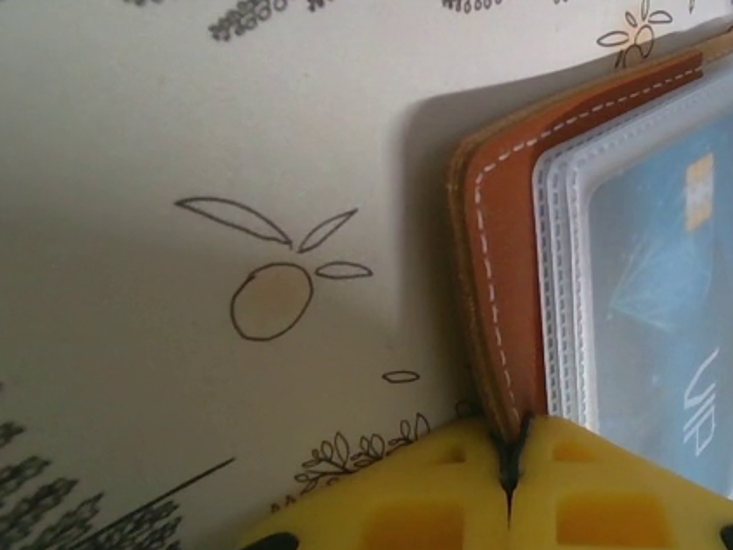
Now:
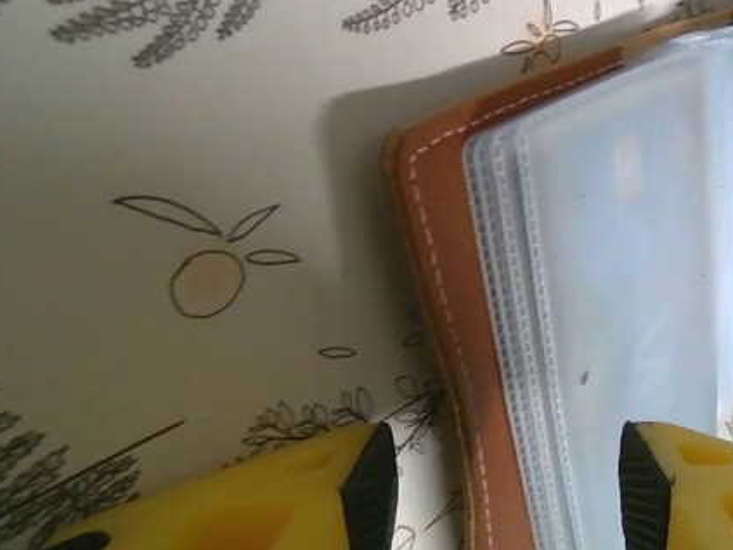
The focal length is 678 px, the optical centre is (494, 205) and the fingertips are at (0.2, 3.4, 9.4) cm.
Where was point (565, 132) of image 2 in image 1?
[639, 152]
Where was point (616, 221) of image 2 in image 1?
[682, 252]
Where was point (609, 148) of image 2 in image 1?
[682, 171]
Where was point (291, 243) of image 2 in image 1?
[365, 256]
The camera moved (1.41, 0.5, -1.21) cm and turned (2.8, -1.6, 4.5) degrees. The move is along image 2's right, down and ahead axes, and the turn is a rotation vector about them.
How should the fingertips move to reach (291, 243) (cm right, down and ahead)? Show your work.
Match in image 1: (365, 256)
Lens distortion: small
With the camera's turn undone = (365, 256) rotated by (-2.8, 1.6, -4.5) degrees = (390, 298)
Disparity in x = 390 − 291 = 99 px
Pixels from centre = 390 − 494 = -104 px
Depth = (focal length × move right − pixels from centre × move ahead) ÷ disparity = (678 × 1.41 − (-104) × (-1.21)) ÷ 99 = (955.98 − 125.84) ÷ 99 = 830.14 ÷ 99 = 8.4 cm
Right of the camera = (x − centre x) × depth ÷ focal length = (291 − 494) × 8.4 ÷ 678 = -2.5 cm
Down from the camera = (y − centre y) × depth ÷ focal length = (243 − 205) × 8.4 ÷ 678 = 0.5 cm
From the fingertips = (right, down, depth) − fingertips = (-2.5, 0.5, 8.4) − (0.2, 3.4, 9.4) = (-2.7, -2.9, -1.0) cm
Between the fingers? no
